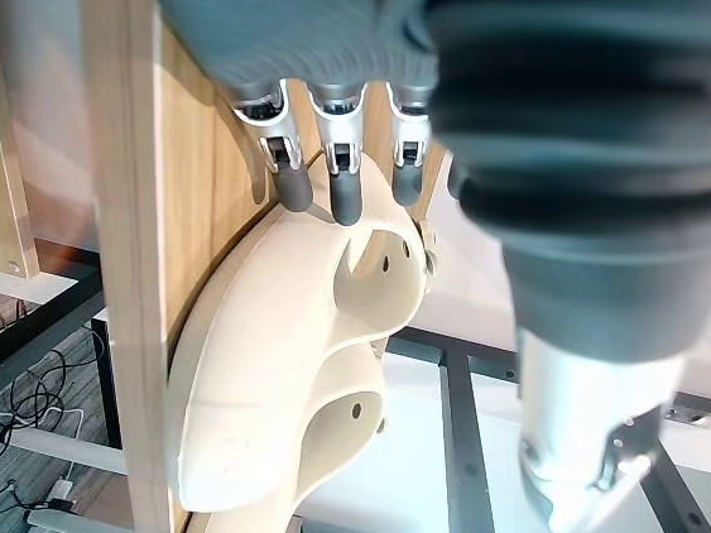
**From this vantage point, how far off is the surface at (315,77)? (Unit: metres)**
Roughly 0.063 m.

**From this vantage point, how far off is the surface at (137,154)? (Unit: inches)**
Roughly 2.6 in.

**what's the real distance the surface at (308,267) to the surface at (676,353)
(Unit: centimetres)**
Roughly 10.2 cm.

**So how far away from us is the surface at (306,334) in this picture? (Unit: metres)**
Roughly 0.126 m.

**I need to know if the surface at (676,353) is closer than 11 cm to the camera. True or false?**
True.

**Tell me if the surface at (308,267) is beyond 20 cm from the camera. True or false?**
False.

